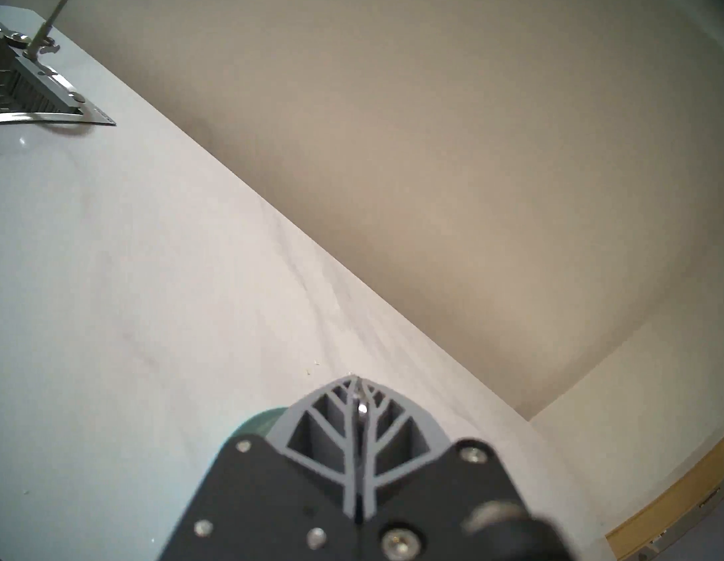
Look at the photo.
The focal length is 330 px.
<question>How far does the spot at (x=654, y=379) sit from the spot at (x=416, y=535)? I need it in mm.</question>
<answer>~1491mm</answer>
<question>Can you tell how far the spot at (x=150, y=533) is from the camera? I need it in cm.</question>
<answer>Estimated at 15.7cm.</answer>
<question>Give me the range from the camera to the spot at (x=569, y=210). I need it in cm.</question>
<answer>Depth: 101.3cm.</answer>
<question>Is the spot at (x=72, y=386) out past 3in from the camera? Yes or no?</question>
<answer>yes</answer>
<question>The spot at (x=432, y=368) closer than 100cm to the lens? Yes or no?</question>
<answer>yes</answer>
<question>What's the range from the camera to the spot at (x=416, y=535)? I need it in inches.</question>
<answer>1.9in from the camera.</answer>
